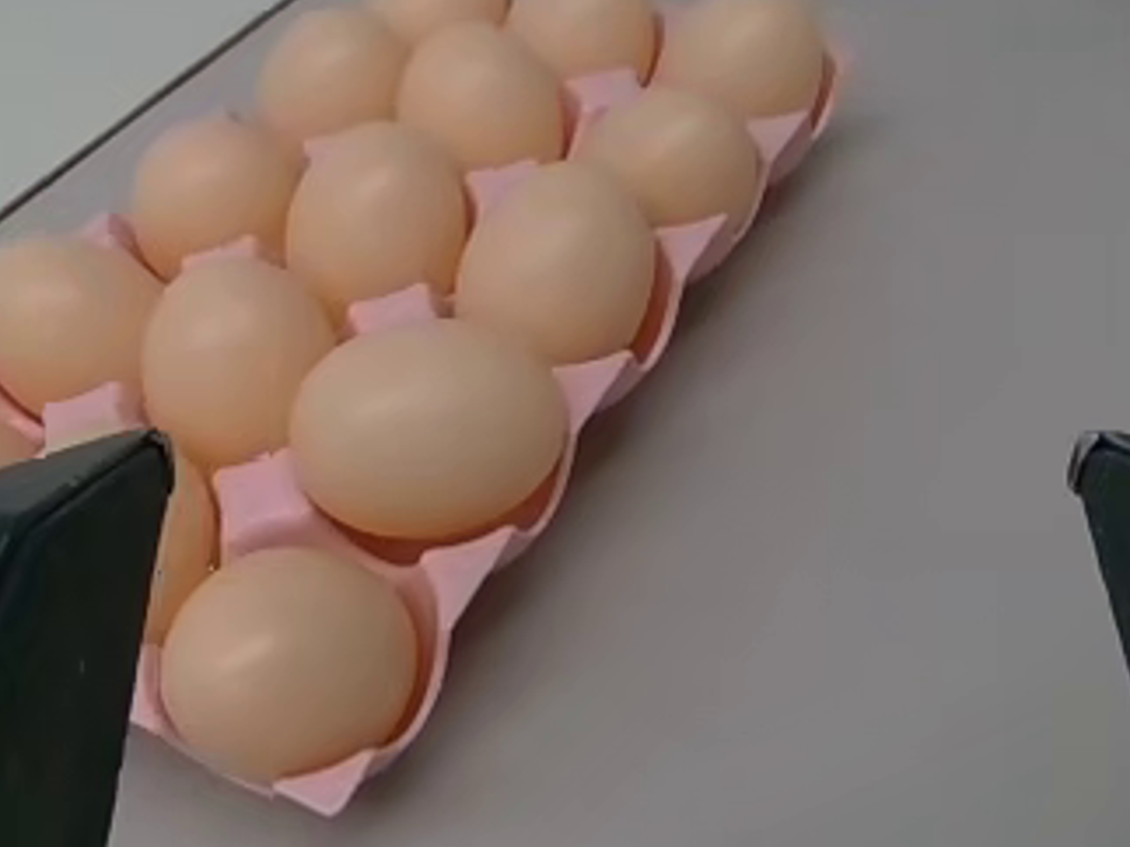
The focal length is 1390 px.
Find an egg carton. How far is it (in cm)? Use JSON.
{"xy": [264, 509], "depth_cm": 23.9}
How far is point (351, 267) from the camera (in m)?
0.274
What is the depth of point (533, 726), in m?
0.240
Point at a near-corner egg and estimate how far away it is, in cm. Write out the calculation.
Pixel: (558, 264)
Opposite edges: (481, 218), (650, 303)
Apparent span = sqrt((650 - 481)^2 + (303 - 218)^2) = 189 px
Physical span: about 3.6 cm
Distance = focal length * physical span / apparent span = 1390 * 3.6 / 189 = 26.5 cm
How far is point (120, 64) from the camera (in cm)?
42.8
